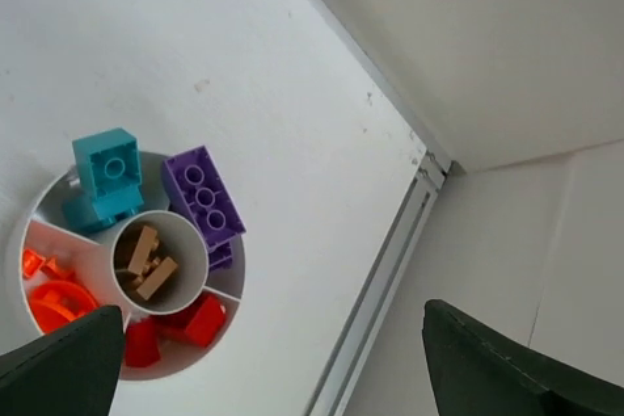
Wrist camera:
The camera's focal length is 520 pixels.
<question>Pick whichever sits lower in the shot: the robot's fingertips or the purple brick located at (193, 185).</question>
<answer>The robot's fingertips.</answer>
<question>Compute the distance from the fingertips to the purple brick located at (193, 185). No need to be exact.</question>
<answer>204 millimeters.</answer>
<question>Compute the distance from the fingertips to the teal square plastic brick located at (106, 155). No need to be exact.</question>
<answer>195 millimeters.</answer>
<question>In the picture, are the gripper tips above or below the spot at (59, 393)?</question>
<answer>Above.</answer>
